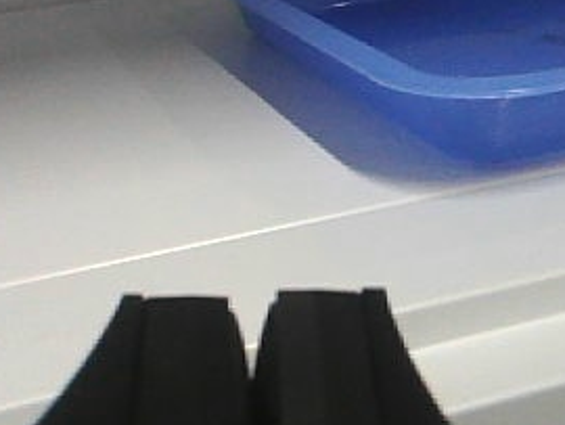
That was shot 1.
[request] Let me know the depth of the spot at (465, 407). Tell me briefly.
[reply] I'd say 22.3 cm.
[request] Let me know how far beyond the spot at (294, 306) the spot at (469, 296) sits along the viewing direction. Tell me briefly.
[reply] 13.5 cm behind.
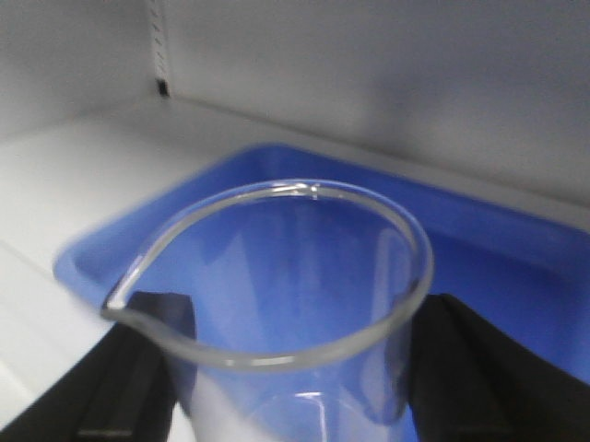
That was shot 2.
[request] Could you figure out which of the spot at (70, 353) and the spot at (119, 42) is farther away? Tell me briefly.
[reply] The spot at (119, 42), it's more distant.
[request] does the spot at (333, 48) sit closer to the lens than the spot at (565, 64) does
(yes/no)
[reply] No
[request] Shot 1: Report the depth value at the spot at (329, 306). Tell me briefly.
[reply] Estimated at 11.1 cm.
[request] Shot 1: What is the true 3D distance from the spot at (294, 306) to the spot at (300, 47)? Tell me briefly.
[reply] That's roughly 30.1 cm.
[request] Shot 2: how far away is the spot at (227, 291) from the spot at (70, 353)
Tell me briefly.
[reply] The distance is about 22.8 cm.
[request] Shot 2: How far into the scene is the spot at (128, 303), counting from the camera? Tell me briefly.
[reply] It's roughly 9.2 cm from the lens.
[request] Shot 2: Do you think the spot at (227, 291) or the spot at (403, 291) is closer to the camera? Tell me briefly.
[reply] The spot at (403, 291) is closer to the camera.
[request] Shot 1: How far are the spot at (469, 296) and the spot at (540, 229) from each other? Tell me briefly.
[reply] ~4.4 cm
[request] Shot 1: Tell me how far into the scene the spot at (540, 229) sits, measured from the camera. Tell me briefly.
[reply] 27.9 cm, roughly.
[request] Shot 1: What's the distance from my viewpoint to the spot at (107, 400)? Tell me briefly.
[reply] 9.4 cm, roughly.
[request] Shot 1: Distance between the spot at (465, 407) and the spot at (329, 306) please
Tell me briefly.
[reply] Around 12.1 cm, point to point.
